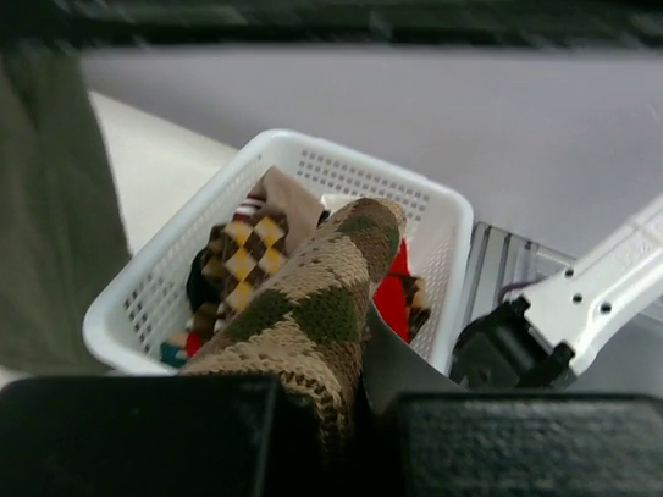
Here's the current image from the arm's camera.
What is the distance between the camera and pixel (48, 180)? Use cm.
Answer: 27.5 cm
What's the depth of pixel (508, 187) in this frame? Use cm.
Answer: 63.4 cm
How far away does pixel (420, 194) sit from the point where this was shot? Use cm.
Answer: 55.4 cm
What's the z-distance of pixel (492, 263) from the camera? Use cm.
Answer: 63.0 cm
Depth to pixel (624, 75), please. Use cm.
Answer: 50.6 cm
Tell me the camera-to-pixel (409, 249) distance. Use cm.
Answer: 58.4 cm
